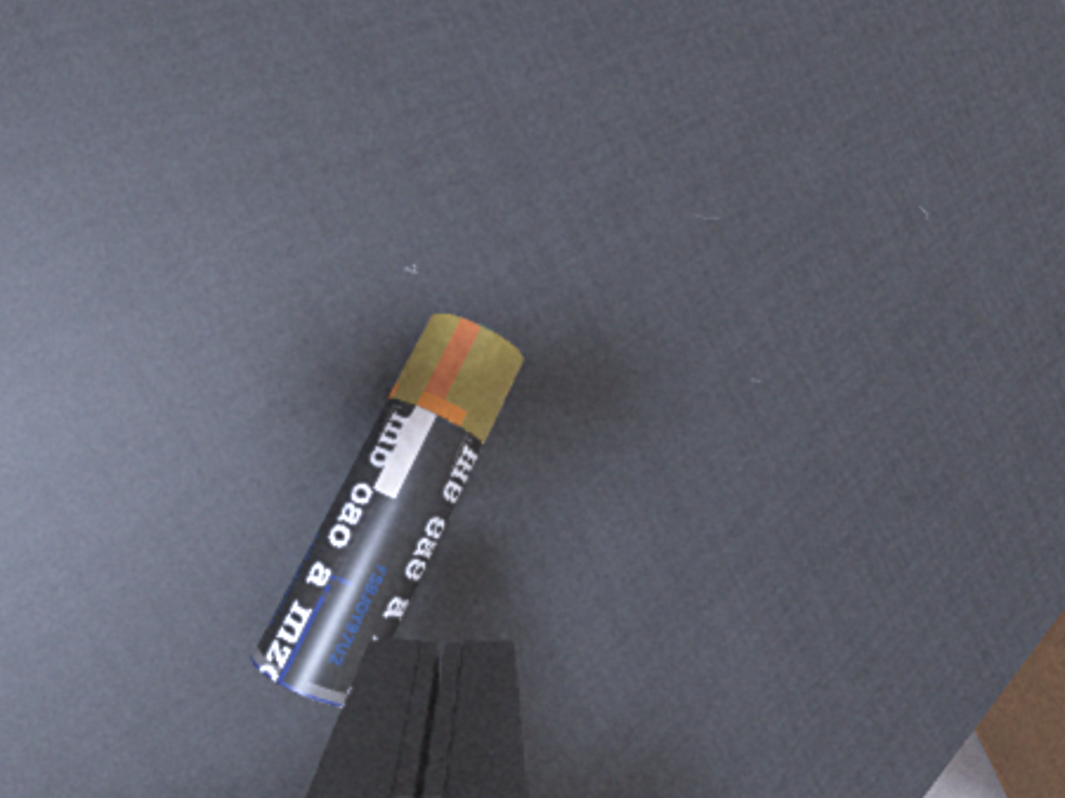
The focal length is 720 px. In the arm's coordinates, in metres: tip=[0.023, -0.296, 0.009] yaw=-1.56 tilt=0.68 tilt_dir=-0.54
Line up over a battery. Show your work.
Battery: pixel (388, 511)
Spot straight below the gripper: (376, 598)
Error right in the picture: about 0.001 m
Error up in the picture: about 0.015 m
Picture right, in the arm's axes = (cos(yaw), sin(yaw)) = (cos(-1.56), sin(-1.56)) = (0.011, -1.000)
Picture up, in the arm's axes = (-sin(yaw), cos(yaw)) = (1.000, 0.011)
Move = error right * picture right + error up * picture up = 0.001 * (0.011, -1.000) + 0.015 * (1.000, 0.011) = (0.015, -0.001) m
New position = tip + move = (0.023, -0.296) + (0.015, -0.001) = (0.038, -0.297) m
Length of the move = sqrt(0.015^2 + (-0.001)^2) = 0.015 m
Lined up before the move (within 0.02 m)? 0.015 < 0.02, so yes
